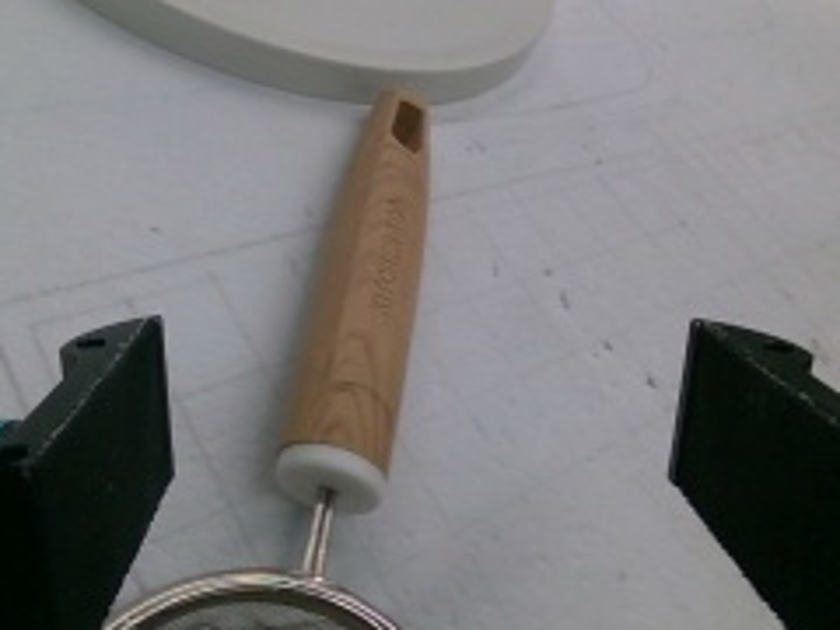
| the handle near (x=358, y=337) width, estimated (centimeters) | 2.1 |
